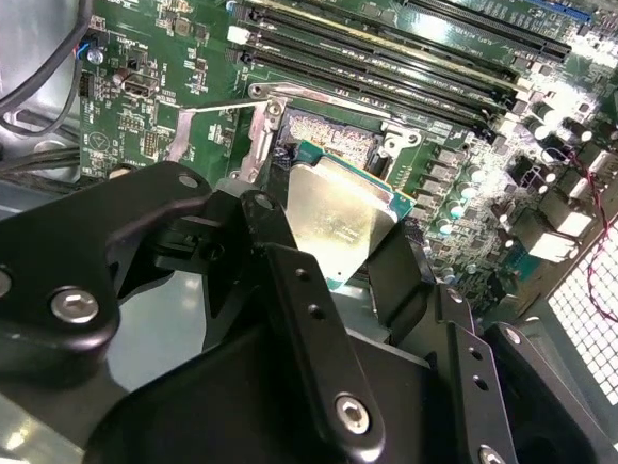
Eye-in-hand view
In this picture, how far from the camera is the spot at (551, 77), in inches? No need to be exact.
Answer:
Roughly 9 in
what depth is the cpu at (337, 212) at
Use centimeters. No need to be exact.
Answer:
Roughly 15 cm
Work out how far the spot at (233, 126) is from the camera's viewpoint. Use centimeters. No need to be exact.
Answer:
Roughly 25 cm
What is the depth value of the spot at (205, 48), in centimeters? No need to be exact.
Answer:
Roughly 22 cm
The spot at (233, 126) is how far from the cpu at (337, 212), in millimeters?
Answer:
Roughly 126 mm
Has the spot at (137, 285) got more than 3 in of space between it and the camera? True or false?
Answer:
True
